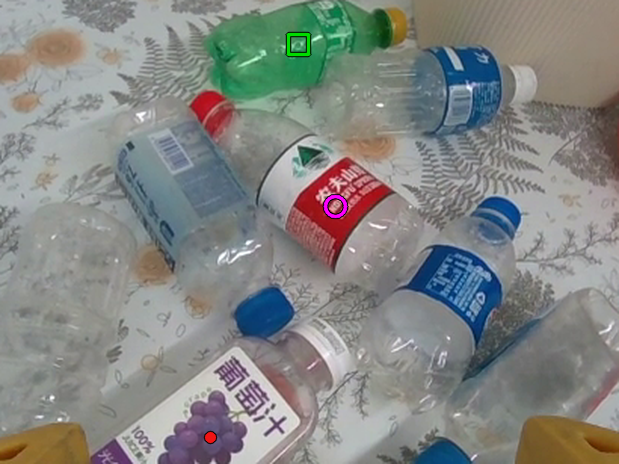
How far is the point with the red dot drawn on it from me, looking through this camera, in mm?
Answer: 288
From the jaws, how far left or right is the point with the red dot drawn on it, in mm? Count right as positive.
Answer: -43
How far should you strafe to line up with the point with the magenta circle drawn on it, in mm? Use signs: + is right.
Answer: 21
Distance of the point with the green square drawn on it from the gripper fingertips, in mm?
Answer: 371
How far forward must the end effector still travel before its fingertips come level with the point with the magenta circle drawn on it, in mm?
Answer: 244
